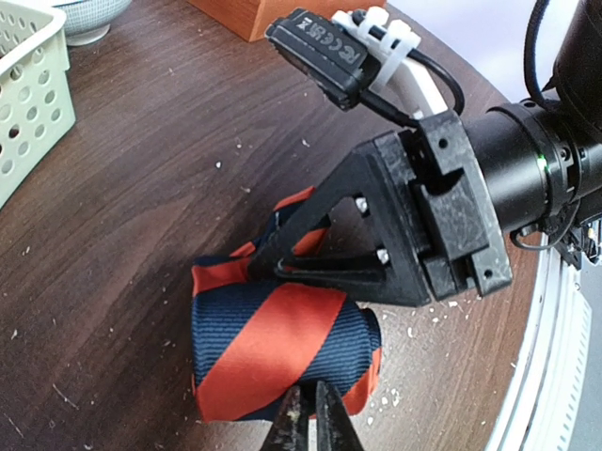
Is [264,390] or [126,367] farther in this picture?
[126,367]

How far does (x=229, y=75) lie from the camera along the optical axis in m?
0.23

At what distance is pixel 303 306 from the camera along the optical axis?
10.0 centimetres

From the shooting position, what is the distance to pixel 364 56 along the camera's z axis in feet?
0.38

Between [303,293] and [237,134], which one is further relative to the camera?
[237,134]

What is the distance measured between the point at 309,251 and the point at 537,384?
240 millimetres

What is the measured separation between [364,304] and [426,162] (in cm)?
10.5

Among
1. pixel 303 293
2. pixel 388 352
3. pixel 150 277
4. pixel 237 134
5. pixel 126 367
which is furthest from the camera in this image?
pixel 237 134

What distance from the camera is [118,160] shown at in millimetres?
170

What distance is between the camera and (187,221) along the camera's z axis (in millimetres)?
171

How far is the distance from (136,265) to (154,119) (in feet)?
0.34

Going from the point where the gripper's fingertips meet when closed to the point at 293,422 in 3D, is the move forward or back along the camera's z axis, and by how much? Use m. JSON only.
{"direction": "back", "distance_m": 0.025}

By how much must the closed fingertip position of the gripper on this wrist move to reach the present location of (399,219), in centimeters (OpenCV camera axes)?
(3.0, -5.8, 1.5)

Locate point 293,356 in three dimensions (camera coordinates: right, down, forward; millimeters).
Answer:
(-5, 36, 89)

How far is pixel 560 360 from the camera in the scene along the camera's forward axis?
0.23 metres

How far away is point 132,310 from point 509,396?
0.888ft

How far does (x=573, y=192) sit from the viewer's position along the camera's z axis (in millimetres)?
107

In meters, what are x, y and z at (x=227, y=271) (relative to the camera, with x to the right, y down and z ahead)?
(-0.037, 0.016, 0.138)

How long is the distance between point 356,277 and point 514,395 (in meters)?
0.20

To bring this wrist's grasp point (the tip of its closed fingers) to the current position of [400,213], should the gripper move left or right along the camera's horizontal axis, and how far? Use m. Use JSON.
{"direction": "right", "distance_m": 0.031}

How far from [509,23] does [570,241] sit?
348 millimetres

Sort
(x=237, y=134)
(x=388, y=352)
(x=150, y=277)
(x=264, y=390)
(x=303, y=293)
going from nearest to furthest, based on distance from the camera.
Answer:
(x=264, y=390) → (x=303, y=293) → (x=150, y=277) → (x=388, y=352) → (x=237, y=134)

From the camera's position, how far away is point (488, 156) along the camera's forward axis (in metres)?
0.11

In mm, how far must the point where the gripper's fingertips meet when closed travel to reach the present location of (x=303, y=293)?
35

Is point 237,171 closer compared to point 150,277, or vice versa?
point 150,277

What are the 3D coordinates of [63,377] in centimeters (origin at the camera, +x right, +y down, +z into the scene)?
(-12.4, 7.1, 11.4)

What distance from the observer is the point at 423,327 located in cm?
19.4
